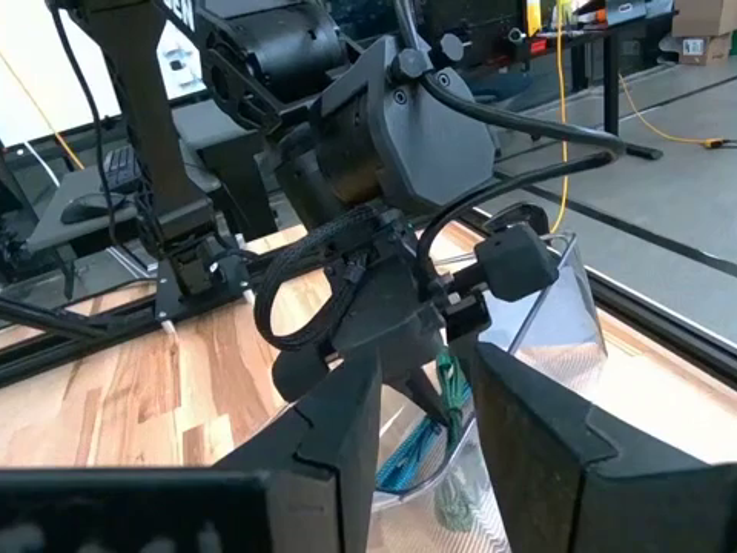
Let me know how far beyond the surface at column 691, row 395 the surface at column 125, row 228 sits along the viewing direction. I need it in cm. Digits only. 55.5
Which is at less depth: the surface at column 535, row 49 or the surface at column 516, row 102? surface at column 535, row 49
I need to know if the surface at column 71, row 178 is closer than 200 centimeters to the camera. yes
What's the distance from my viewpoint to the surface at column 31, row 334? I need it in cm. Digits only. 67.6
Is the surface at column 224, row 165 at less than 200 centimeters from the camera? yes
